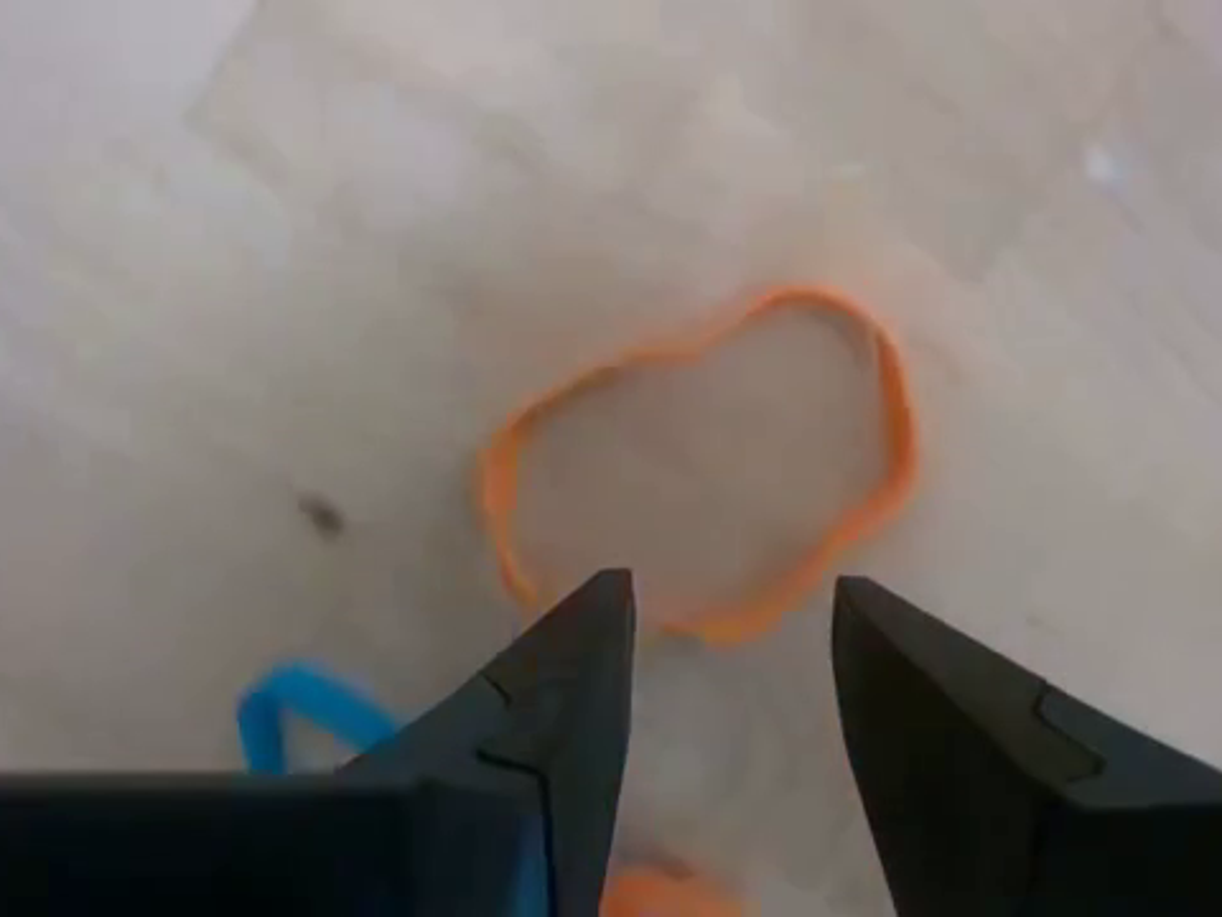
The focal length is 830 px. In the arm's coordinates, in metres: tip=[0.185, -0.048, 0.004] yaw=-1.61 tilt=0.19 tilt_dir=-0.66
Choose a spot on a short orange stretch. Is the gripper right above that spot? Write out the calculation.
Short orange stretch: at (729, 622)
Where the gripper would land: (724, 566)
Offset right in the picture ≈ 0.000 m
Offset up in the picture ≈ -0.009 m
Picture right, in the arm's axes = (cos(yaw), sin(yaw)) = (cos(-1.61), sin(-1.61)) = (-0.039, -0.999)
Picture up, in the arm's axes = (-sin(yaw), cos(yaw)) = (0.999, -0.039)
Move = offset right · picture right + offset up · picture up = 0.000 · (-0.039, -0.999) + (-0.009) · (0.999, -0.039) = (-0.009, 0.000) m
New position = tip + move = (0.185, -0.048) + (-0.009, 0.000) = (0.176, -0.048) m
Length of the move = √((-0.009)² + 0.000²) = 0.009 m
Lined up (within 0.02 m)? 0.009 < 0.02, so yes
